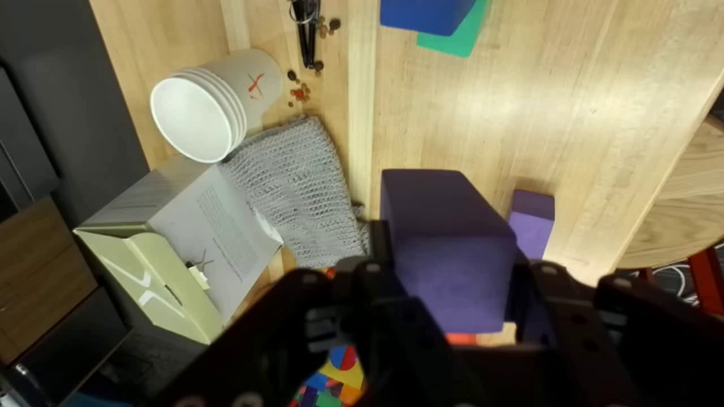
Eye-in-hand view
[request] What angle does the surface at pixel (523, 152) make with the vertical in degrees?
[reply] approximately 90°
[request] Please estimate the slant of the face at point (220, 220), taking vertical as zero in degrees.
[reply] approximately 4°
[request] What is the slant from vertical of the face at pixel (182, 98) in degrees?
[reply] approximately 86°
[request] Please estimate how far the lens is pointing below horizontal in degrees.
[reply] approximately 47°
